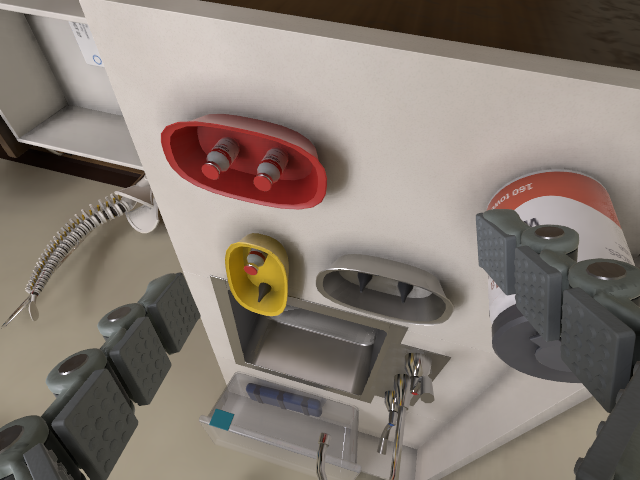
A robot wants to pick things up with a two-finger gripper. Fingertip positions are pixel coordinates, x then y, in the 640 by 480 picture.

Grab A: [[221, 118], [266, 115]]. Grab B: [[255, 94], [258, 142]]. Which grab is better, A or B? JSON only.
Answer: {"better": "B", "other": "too_narrow"}

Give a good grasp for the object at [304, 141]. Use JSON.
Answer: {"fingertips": [[240, 92], [246, 139]]}

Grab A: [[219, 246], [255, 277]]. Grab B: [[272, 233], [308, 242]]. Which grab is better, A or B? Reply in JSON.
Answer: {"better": "A", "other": "finger_hits_object"}

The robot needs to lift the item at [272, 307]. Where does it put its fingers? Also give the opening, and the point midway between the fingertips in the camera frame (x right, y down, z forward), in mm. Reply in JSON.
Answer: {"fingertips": [[221, 261], [254, 268]], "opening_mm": 59, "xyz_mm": [-135, 41, 612]}

